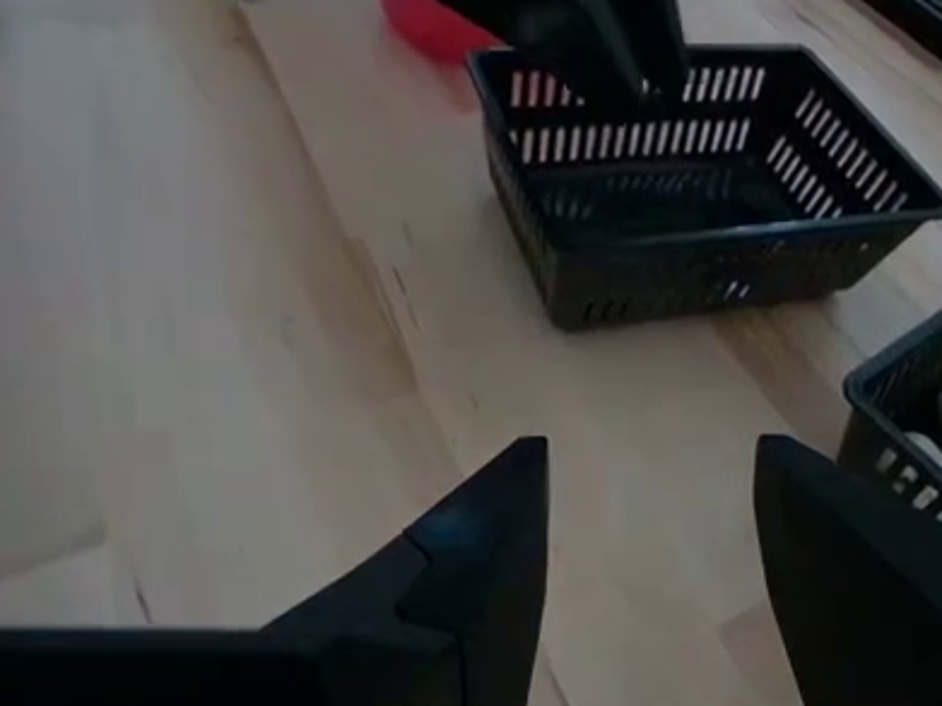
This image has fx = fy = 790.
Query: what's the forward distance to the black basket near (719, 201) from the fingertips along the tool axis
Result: 24.1 centimeters
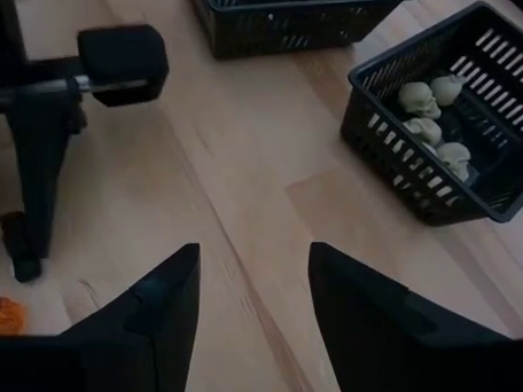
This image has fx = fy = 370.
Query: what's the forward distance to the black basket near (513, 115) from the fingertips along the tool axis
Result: 18.6 centimeters
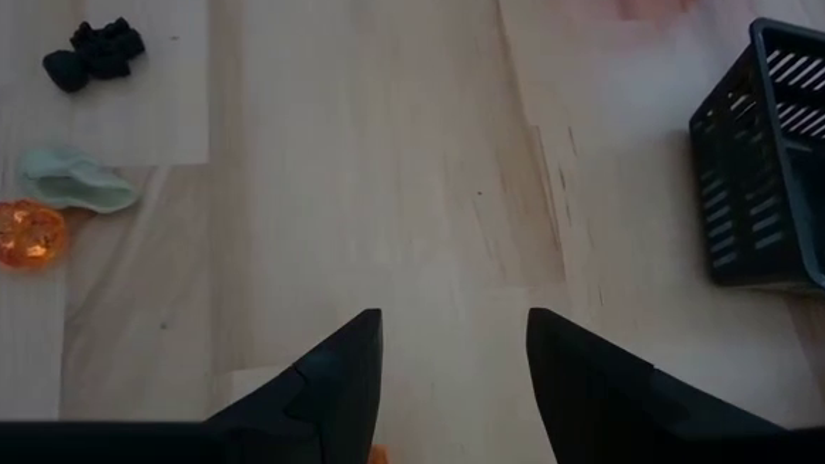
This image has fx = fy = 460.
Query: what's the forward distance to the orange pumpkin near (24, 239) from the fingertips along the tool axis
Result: 4.4 centimeters
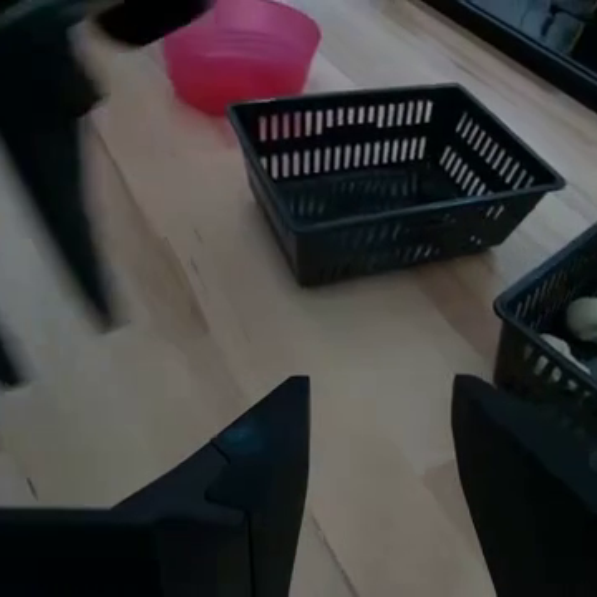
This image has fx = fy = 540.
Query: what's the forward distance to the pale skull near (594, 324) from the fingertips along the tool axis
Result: 14.9 centimeters
